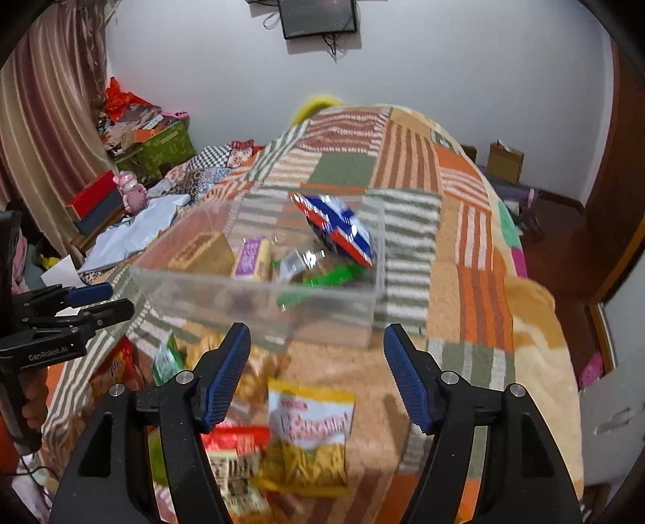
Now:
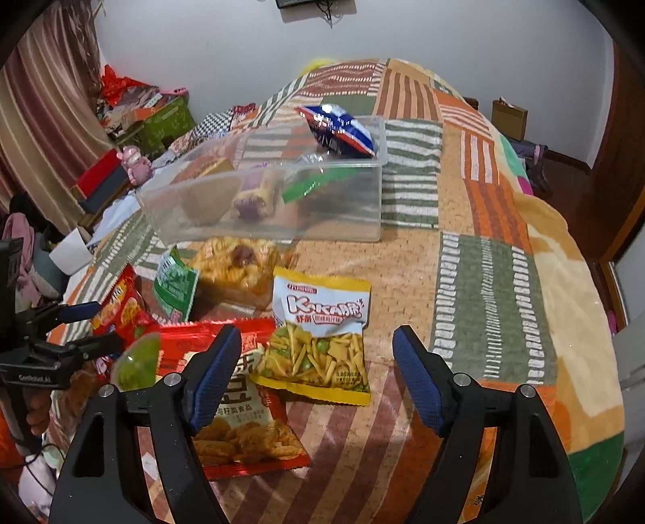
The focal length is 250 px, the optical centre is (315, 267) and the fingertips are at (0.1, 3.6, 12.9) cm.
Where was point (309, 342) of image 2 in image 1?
[300, 454]
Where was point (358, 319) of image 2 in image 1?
[342, 432]
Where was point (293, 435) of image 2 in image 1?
[286, 517]
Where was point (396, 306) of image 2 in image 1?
[377, 416]
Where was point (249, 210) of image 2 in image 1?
[243, 300]
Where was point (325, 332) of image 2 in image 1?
[313, 445]
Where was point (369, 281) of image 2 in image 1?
[354, 391]
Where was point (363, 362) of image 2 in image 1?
[343, 466]
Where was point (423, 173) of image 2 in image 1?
[418, 255]
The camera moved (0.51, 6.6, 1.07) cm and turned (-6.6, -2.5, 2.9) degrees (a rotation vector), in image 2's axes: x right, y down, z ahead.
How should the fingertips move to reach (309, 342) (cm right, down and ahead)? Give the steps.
Same point in image 1: (300, 454)
Lens distortion: too large to triangulate
Estimated depth ~ 13.2 cm
Right of the camera = (x - centre x) * depth / focal length = (309 - 315) * 13.2 / 250 = -0.3 cm
Down from the camera = (y - centre y) * depth / focal length = (342 - 267) * 13.2 / 250 = 4.0 cm
Offset = (right, down, depth) - fingertips = (-0.3, 4.0, 13.2) - (0.1, 3.6, 12.9) = (-0.4, 0.4, 0.3) cm
Would closing now pinch that exact spot? yes
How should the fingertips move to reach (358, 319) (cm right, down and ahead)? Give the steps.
Same point in image 1: (342, 432)
Lens distortion: too large to triangulate
Estimated depth ~ 15.0 cm
Right of the camera = (x - centre x) * depth / focal length = (358 - 315) * 15.0 / 250 = 2.6 cm
Down from the camera = (y - centre y) * depth / focal length = (319 - 267) * 15.0 / 250 = 3.1 cm
Offset = (right, down, depth) - fingertips = (2.6, 3.1, 15.0) - (0.1, 3.6, 12.9) = (2.5, -0.5, 2.1) cm
Would closing now pinch that exact spot? no
